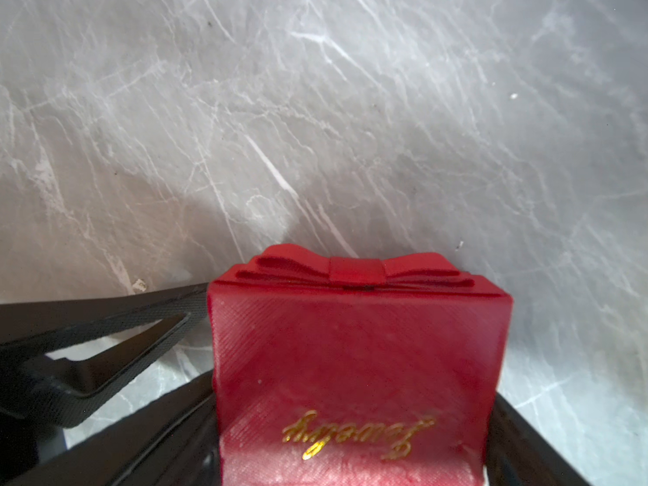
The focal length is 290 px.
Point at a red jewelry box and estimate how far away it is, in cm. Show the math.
Location: (359, 349)
Opposite edges: (213, 375), (498, 377)
Size in the image = √((498 - 213)² + (377 - 375)²) = 285 px
True size ≈ 8.1 cm
Distance from the camera = focal length × true size / size in the image = 290 × 8.1 / 285 = 8.2 cm
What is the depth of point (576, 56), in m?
0.099
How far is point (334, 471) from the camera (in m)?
0.088
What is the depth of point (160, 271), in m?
0.144
